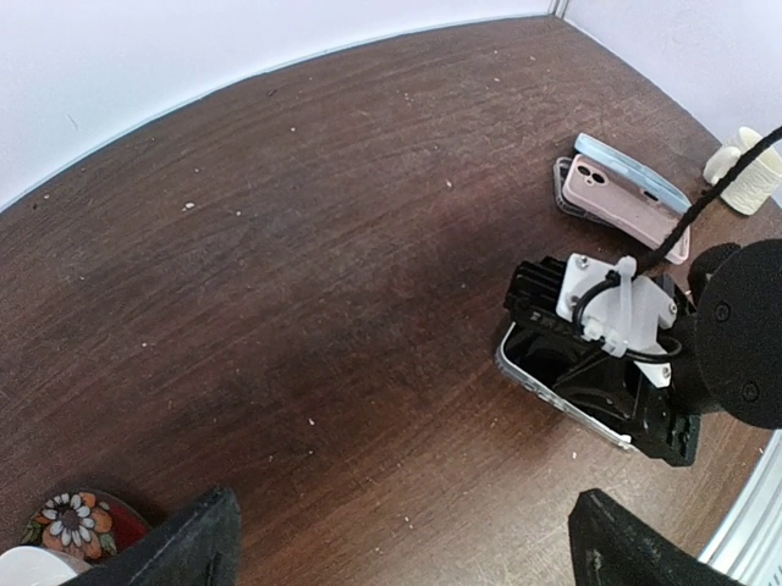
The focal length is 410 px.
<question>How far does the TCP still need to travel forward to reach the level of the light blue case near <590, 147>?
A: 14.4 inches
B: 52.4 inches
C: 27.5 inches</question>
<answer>A: 14.4 inches</answer>
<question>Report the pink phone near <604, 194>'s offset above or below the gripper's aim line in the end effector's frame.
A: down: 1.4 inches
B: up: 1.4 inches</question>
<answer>B: up: 1.4 inches</answer>
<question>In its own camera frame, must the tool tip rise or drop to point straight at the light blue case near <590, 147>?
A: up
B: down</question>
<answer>A: up</answer>
